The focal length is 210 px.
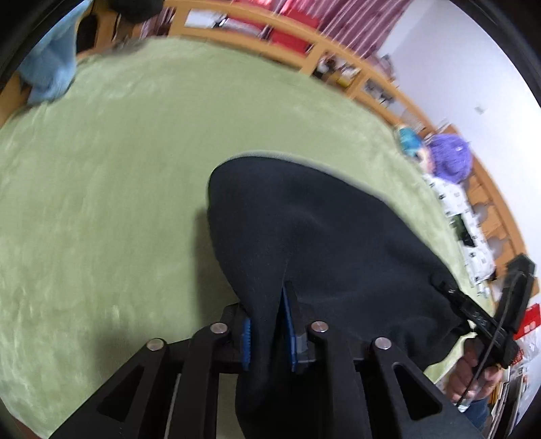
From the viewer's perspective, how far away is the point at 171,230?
19.4 centimetres

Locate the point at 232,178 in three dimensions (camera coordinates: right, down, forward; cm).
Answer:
(-2.9, -4.6, 16.4)

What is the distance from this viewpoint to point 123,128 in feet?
0.759

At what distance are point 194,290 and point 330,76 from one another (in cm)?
187.9

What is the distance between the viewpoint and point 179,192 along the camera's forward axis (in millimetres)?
221

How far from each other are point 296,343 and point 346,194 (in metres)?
0.161

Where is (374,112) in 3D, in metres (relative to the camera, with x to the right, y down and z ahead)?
(0.607, -0.695, 0.917)

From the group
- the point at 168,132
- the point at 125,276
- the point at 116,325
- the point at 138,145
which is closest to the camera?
the point at 116,325

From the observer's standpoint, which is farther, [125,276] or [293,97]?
[293,97]

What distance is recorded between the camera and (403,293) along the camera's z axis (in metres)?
0.184

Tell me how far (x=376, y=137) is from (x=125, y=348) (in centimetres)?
95.3

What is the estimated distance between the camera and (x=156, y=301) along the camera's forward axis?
0.154 metres

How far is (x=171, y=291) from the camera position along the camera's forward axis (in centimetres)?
16.5

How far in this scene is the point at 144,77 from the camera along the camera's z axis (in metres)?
0.322

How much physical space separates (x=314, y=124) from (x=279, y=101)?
113 mm

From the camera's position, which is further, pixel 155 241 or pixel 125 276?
pixel 155 241

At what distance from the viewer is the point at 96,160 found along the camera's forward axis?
0.619 ft
